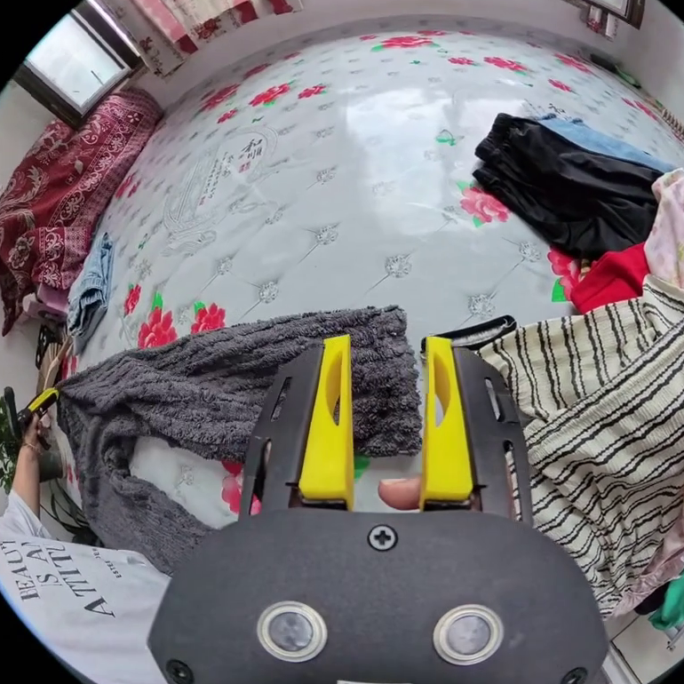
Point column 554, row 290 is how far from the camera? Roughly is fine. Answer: 0.27 m
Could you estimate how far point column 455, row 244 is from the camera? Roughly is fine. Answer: 0.32 m
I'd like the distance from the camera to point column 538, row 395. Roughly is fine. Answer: 0.23 m
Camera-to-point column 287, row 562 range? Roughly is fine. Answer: 0.04 m
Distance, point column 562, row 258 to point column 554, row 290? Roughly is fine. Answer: 0.06 m
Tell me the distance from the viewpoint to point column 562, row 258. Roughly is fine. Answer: 0.27 m
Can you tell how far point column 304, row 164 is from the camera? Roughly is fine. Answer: 0.44 m
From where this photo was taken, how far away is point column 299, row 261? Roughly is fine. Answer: 0.39 m
